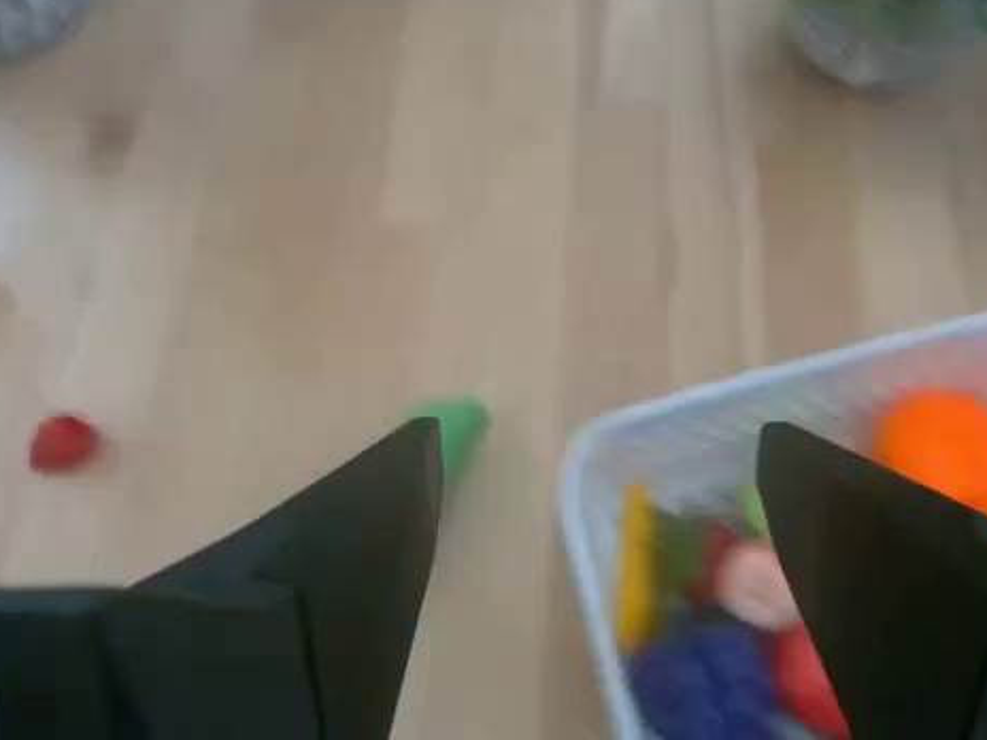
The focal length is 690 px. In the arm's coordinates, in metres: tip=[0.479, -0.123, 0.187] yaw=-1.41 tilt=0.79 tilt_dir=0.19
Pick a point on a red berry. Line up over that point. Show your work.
Red berry: at (67, 434)
Where the gripper would land: (573, 560)
Gap right in the image ~ -0.215 m
Gap up in the image ~ 0.060 m
Image right, in the arm's axes = (cos(yaw), sin(yaw)) = (cos(-1.41), sin(-1.41)) = (0.160, -0.987)
Image up, in the arm's axes = (-sin(yaw), cos(yaw)) = (0.987, 0.160)
Move = gap right * image right + gap up * image up = -0.215 * (0.160, -0.987) + 0.060 * (0.987, 0.160) = (0.025, 0.222) m
Target = tip + move = (0.479, -0.123) + (0.025, 0.222) = (0.504, 0.099) m
Distance to move = sqrt(0.025**2 + 0.222**2) = 0.223 m
Lined up before the move (within 0.02 m)? 0.223 >= 0.02, so no
